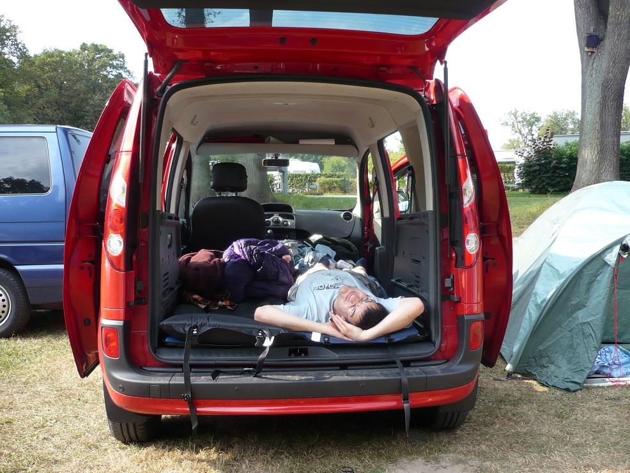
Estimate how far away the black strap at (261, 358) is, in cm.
270.5
